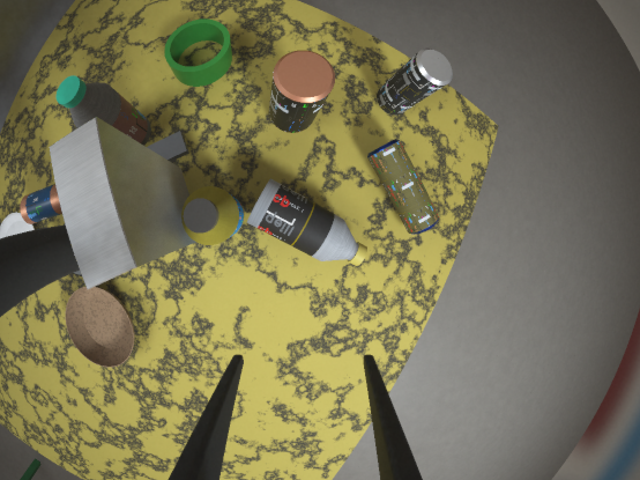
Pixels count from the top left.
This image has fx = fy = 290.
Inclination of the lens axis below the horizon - 77 degrees
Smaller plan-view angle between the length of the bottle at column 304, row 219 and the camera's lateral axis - 29 degrees
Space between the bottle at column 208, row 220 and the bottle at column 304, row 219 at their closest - 0.6 centimeters
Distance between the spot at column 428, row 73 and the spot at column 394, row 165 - 13.2 centimeters
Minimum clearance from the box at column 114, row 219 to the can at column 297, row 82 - 14.2 centimeters
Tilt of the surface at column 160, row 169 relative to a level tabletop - 90 degrees
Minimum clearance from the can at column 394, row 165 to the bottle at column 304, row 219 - 7.0 centimeters
